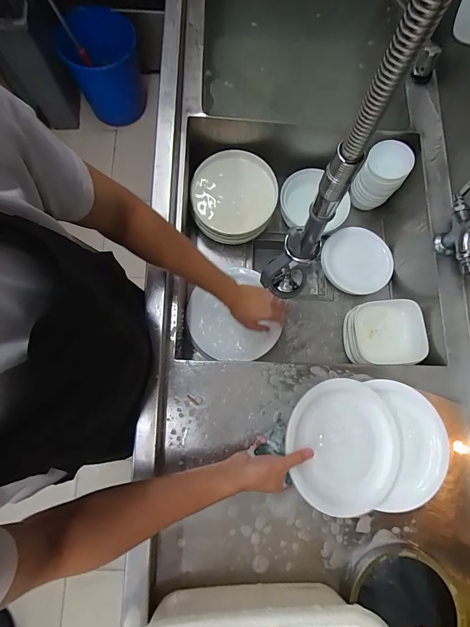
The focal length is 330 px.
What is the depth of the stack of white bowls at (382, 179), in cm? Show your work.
Endpoints: (401, 141), (362, 210)
Physical size ≈ 21.3 cm
Size in pixels = √((401 - 362)² + (210 - 141)²) = 79 px
Distance from the camera = focal length · physical size / size in pixels = 330 · 21.3 / 79 = 89.0 cm
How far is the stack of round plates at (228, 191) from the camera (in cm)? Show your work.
Endpoints: (234, 149), (234, 245)
Physical size ≈ 25.2 cm
Size in pixels = 245 - 149 = 96 px
Distance from the camera = focal length · physical size / size in pixels = 330 · 25.2 / 96 = 86.6 cm
